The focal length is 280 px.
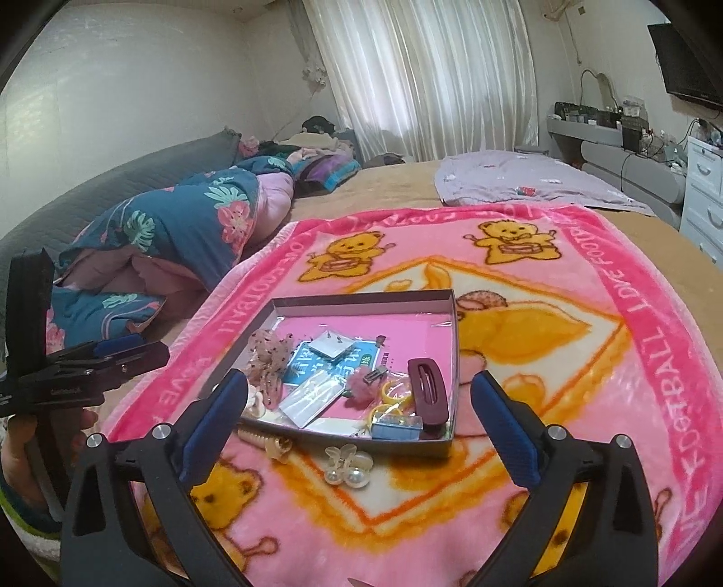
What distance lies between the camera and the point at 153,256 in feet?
1.624

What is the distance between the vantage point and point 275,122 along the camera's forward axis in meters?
2.476

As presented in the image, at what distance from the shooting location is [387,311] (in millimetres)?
416

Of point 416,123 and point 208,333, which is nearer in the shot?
point 208,333

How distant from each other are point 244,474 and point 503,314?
1.271ft

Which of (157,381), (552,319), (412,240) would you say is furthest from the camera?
(412,240)

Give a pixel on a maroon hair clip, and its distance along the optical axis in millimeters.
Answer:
[427,391], 261 millimeters

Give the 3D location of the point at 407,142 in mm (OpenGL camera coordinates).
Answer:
(484, 1518, -2391)

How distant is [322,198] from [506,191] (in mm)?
808

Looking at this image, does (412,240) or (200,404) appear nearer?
(200,404)

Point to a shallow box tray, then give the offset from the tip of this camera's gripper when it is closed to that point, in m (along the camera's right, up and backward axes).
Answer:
(357, 299), offset (-0.002, 0.032, -0.295)

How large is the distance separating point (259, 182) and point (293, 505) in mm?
826

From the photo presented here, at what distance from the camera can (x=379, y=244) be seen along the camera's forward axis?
63.7cm

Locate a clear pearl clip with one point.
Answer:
(346, 465)

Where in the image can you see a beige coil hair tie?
[267, 440]

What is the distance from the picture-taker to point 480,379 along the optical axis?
0.338 ft

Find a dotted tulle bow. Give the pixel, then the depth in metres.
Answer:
(267,357), 0.354 metres

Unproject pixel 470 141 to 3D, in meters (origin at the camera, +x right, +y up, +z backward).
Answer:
(1.083, 1.510, -2.228)

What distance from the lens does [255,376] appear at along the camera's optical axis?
0.336 m

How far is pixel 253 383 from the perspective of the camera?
13.01 inches

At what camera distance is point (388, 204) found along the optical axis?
0.920 metres

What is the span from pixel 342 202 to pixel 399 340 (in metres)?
0.856
